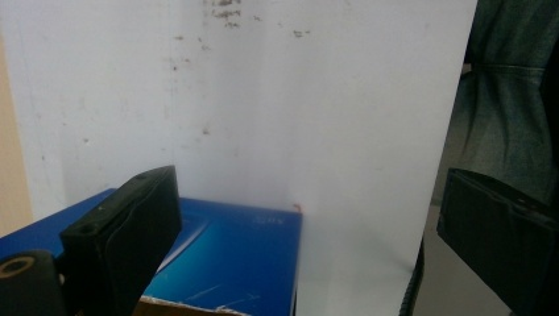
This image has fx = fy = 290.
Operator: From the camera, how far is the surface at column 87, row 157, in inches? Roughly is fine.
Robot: Roughly 14in.
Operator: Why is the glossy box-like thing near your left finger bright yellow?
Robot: It isn't yellow; it's blue.
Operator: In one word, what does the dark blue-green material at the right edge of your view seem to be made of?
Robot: Fabric
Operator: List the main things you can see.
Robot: White panel, blue box-like object, dark fabric, gripper fingers
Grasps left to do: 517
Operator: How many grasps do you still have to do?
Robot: 517 grasps
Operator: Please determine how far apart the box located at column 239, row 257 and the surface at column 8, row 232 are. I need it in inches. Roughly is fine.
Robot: Roughly 16in.
